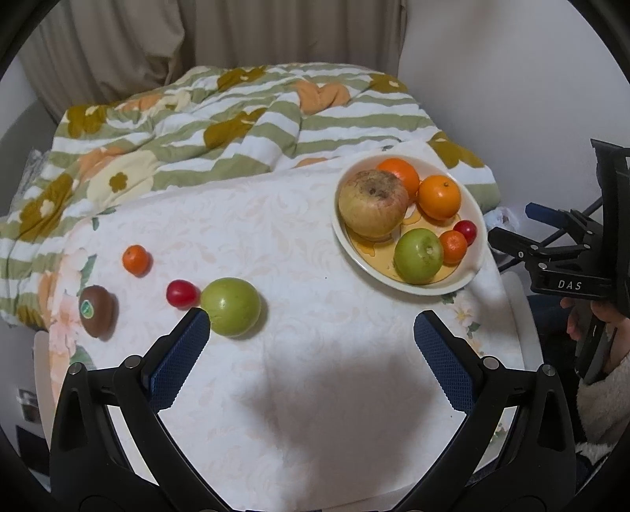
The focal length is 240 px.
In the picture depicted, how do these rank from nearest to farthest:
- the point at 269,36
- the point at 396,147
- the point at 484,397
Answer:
the point at 484,397
the point at 396,147
the point at 269,36

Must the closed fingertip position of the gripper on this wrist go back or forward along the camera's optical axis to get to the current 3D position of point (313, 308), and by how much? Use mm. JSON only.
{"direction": "forward", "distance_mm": 105}

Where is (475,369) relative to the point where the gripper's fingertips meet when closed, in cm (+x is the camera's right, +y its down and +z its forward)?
(5.5, 0.9, -7.1)

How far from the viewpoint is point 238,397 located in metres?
0.19

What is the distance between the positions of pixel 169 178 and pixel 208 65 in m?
0.88

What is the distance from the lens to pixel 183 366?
0.08 metres

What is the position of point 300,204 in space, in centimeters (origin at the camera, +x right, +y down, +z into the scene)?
(-1.6, -4.5, 30.0)

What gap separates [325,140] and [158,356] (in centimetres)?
68.6

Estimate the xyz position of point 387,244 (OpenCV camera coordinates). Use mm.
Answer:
(84, 4, 268)

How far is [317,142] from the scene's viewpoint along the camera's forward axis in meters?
0.65

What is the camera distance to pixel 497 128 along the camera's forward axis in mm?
576

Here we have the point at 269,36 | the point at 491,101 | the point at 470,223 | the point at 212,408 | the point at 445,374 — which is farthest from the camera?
the point at 269,36

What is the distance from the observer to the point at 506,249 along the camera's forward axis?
0.488ft

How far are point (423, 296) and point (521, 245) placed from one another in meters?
0.13

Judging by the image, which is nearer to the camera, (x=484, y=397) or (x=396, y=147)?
(x=484, y=397)

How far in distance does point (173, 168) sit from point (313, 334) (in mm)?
614

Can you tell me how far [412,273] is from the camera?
0.22 m

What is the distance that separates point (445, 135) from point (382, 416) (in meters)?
0.75

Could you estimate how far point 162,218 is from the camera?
0.28 meters

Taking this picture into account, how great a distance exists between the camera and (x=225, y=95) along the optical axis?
783 mm

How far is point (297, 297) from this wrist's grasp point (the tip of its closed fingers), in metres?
0.11

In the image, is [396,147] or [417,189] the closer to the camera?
[417,189]

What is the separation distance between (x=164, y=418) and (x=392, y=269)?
0.30 m

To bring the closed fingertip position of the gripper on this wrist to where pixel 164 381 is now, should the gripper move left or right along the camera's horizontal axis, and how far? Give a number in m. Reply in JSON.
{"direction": "left", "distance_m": 0.051}

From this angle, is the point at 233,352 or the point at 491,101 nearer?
the point at 233,352

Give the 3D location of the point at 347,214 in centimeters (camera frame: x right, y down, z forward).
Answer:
(3.3, -2.5, 23.6)

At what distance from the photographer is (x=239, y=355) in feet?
0.68
